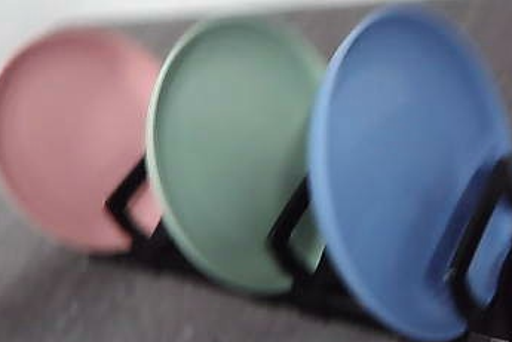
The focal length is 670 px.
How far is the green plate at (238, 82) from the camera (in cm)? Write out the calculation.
Physical size ~ 18.2 cm
Edge pixels: (207, 274), (247, 20)
Size in the image = sqrt((247 - 207)**2 + (274 - 20)**2) = 257 px
Depth = focal length * physical size / size in the image = 670 * 18.2 / 257 = 47.4 cm
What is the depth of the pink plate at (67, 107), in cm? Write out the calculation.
Physical size ~ 18.4 cm
Edge pixels: (48, 234), (82, 30)
Size in the image = sqrt((82 - 48)**2 + (234 - 30)**2) = 207 px
Depth = focal length * physical size / size in the image = 670 * 18.4 / 207 = 59.6 cm
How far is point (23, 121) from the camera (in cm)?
56.6
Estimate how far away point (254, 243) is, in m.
0.473
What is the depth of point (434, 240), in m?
0.430
